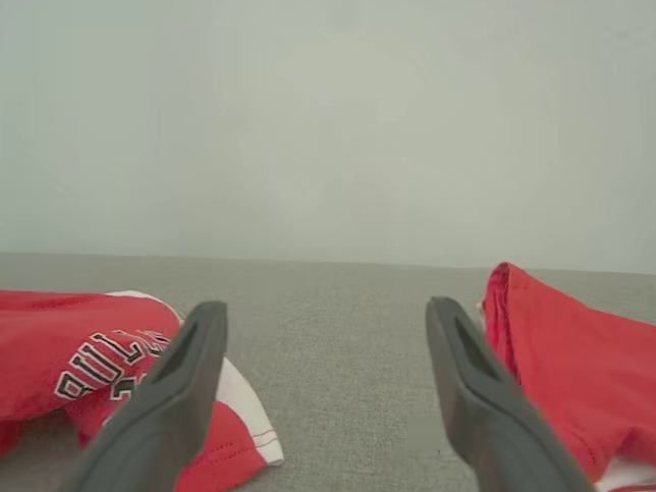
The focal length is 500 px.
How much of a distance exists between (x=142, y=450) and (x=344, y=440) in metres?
0.19

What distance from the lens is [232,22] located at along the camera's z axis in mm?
545

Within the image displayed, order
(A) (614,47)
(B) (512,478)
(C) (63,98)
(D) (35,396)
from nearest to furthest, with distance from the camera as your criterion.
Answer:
1. (B) (512,478)
2. (D) (35,396)
3. (A) (614,47)
4. (C) (63,98)

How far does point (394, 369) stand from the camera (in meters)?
0.30

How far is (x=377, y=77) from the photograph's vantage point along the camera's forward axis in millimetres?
551

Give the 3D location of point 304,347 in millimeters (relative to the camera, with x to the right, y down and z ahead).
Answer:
(-16, 65, 316)

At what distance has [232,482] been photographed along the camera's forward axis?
8.45 inches

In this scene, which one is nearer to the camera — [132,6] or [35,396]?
[35,396]

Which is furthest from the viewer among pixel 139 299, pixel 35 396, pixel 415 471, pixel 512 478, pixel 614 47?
pixel 614 47

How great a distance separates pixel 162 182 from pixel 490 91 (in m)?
0.39

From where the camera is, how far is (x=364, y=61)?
1.796ft

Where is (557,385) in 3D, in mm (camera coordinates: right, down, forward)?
(115, 69, 238)

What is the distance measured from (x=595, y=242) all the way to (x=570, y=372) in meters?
0.40

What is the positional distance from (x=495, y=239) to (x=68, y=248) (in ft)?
1.77

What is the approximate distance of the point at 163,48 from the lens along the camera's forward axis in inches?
21.98

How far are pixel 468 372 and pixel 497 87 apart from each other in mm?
523

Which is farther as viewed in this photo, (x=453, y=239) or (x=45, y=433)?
(x=453, y=239)

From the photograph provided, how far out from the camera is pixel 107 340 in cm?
21.6

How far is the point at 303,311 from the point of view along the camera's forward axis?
363mm

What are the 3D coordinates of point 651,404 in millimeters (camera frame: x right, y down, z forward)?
(153, 75, 221)

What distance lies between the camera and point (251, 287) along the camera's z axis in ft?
1.31

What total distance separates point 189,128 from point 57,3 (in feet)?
0.59

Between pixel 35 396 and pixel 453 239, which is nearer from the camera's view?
pixel 35 396
